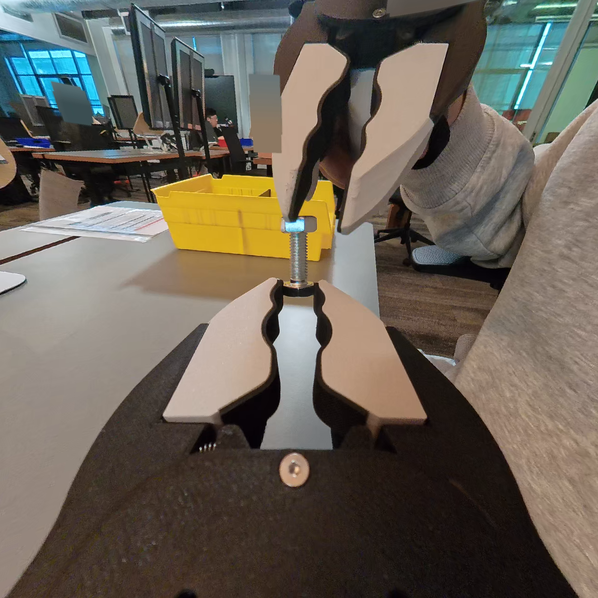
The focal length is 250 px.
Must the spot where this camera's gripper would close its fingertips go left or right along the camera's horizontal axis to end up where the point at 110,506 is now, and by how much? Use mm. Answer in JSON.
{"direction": "left", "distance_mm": 35}

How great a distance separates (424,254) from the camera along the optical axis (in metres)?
0.394

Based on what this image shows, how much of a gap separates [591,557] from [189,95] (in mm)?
1708

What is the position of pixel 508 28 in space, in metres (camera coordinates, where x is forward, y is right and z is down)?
(4.188, 3.496, -4.515)

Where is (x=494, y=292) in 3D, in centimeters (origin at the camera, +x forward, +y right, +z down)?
(175.9, 137.2, -4.5)

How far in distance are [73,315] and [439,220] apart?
0.432 metres

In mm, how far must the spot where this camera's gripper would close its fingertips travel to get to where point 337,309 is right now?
47

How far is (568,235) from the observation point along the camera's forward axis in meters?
0.183

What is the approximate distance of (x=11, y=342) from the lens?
25.5cm

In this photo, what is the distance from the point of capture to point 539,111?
3.119 metres

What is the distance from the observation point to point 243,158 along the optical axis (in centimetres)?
352.0

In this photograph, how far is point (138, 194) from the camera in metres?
4.325

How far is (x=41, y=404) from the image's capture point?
7.83 inches

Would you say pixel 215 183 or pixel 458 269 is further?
pixel 215 183

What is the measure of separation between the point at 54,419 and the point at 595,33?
5941 mm

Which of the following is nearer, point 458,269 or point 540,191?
point 540,191

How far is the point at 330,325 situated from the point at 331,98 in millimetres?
110

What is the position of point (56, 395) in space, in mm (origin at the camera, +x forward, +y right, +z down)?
(206, -199, 79)

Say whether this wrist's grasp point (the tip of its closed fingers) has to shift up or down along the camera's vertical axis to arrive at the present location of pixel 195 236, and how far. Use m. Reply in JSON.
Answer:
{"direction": "up", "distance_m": 0.100}

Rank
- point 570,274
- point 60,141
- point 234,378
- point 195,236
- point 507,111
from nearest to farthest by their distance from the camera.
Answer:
point 234,378 < point 570,274 < point 195,236 < point 60,141 < point 507,111

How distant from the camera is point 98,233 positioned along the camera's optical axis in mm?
529

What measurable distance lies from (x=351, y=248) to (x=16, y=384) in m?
0.477

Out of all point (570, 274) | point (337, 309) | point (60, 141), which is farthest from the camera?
point (60, 141)

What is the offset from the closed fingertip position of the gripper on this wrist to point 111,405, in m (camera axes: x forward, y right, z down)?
(0.055, -0.148, 0.094)

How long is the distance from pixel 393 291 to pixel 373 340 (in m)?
1.768

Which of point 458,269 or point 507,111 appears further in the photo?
point 507,111

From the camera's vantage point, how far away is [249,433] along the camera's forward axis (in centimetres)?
17.9
